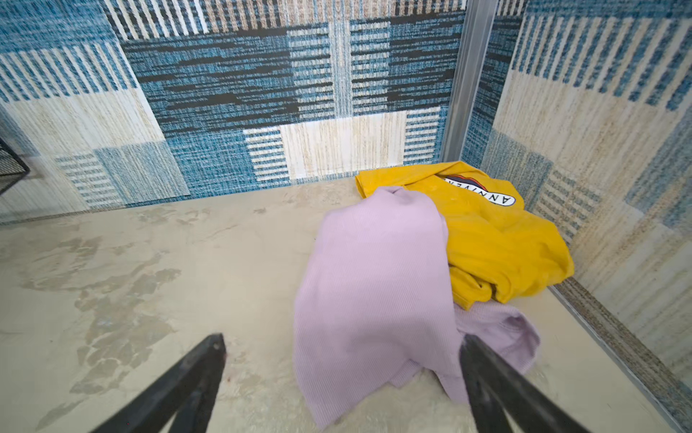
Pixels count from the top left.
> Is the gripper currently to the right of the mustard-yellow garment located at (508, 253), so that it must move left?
No.
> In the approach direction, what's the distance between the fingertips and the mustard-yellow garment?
~14.3 centimeters.
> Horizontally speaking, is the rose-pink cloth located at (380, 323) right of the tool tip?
Yes.
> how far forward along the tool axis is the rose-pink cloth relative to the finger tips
~9.1 centimeters.
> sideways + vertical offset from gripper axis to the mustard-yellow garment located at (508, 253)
17.4 centimeters to the right; 6.0 centimeters down.
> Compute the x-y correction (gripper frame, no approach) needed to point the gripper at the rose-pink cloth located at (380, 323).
3.7 centimeters to the right; 9.3 centimeters down.
